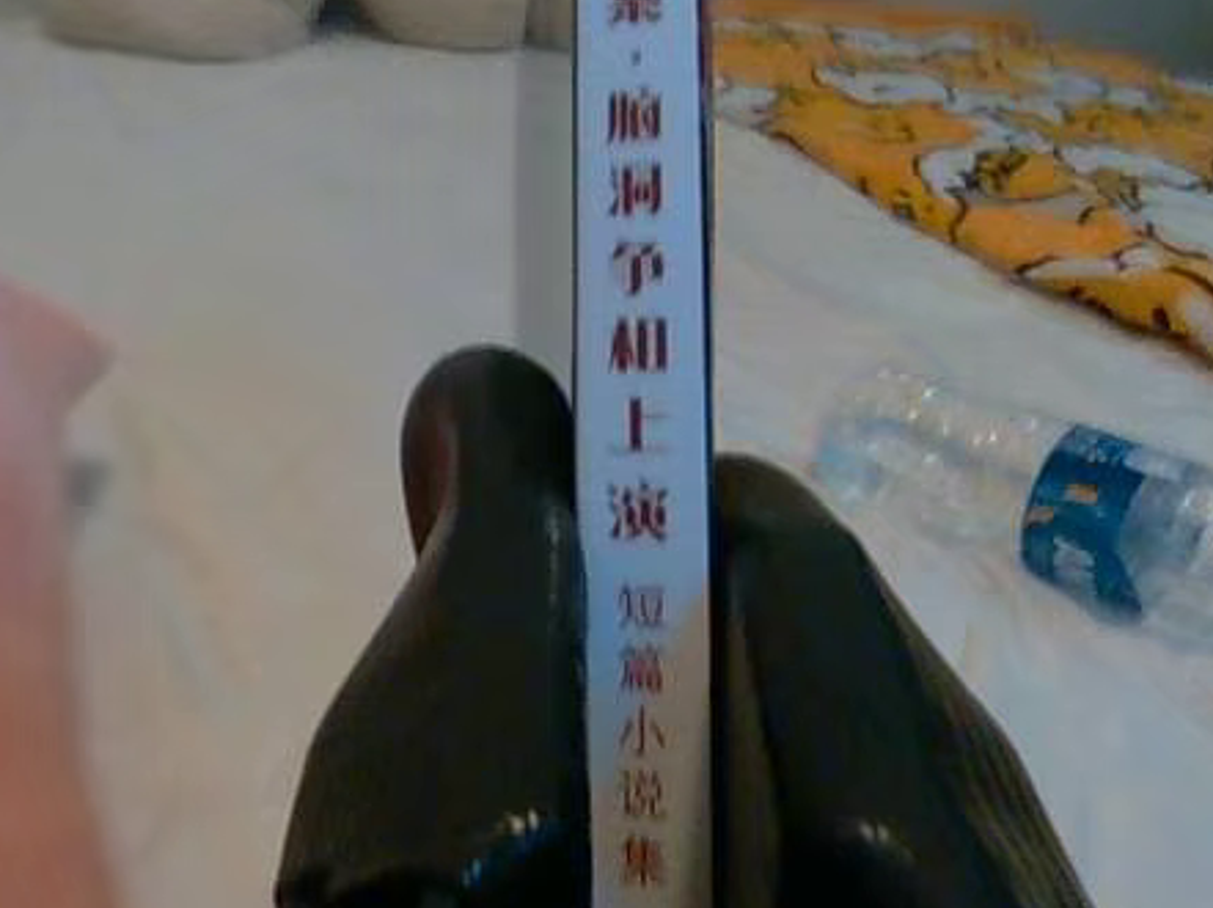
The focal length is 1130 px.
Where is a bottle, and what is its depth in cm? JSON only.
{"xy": [1181, 551], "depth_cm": 41.2}
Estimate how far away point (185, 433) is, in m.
0.467
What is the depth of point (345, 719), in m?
0.067
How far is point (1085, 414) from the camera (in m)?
0.565
